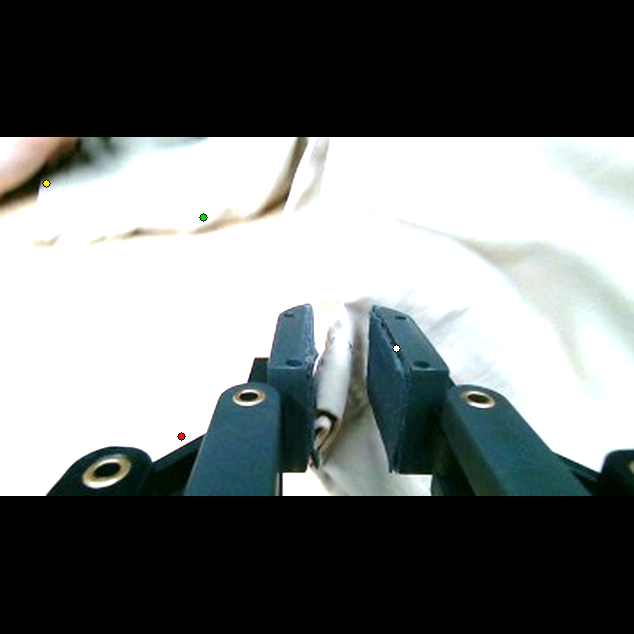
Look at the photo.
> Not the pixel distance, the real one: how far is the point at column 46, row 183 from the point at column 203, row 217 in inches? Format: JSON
{"value_in": 5.5}
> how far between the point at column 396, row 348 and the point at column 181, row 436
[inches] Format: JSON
{"value_in": 4.6}
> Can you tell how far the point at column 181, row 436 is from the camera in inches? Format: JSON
{"value_in": 6.4}
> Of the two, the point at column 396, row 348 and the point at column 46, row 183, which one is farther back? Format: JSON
{"value": "point at column 46, row 183"}
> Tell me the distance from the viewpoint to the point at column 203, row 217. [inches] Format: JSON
{"value_in": 9.4}
